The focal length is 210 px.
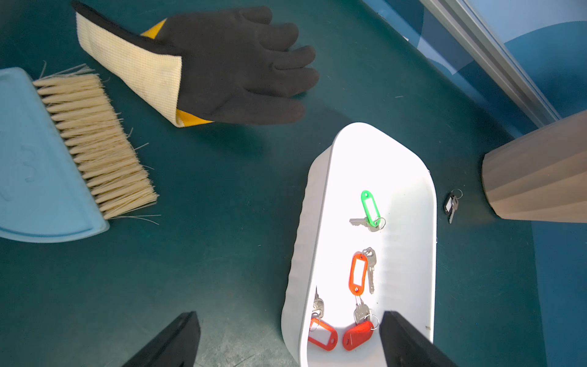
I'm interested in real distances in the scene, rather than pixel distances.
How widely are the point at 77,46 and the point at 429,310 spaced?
0.392 meters

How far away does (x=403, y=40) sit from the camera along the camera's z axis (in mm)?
371

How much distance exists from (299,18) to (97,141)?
0.265 meters

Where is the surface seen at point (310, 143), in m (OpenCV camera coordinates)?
(0.025, -0.059, 0.253)

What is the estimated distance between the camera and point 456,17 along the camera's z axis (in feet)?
1.033

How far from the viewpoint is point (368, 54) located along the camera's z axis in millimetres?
323

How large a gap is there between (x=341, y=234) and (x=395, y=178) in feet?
0.309

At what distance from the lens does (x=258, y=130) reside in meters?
0.224

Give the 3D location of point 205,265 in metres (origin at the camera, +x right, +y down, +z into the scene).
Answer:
(-0.076, 0.060, 0.185)

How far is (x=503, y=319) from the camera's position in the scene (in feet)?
1.332

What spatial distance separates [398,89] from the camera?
1.138 feet

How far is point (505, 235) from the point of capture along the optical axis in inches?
17.82

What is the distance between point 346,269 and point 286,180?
0.406ft

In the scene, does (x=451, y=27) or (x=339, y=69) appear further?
(x=451, y=27)

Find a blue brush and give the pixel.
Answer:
(41, 164)

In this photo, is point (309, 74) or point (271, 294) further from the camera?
point (309, 74)

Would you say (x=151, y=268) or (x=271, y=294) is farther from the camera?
(x=271, y=294)

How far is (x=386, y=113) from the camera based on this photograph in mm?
325
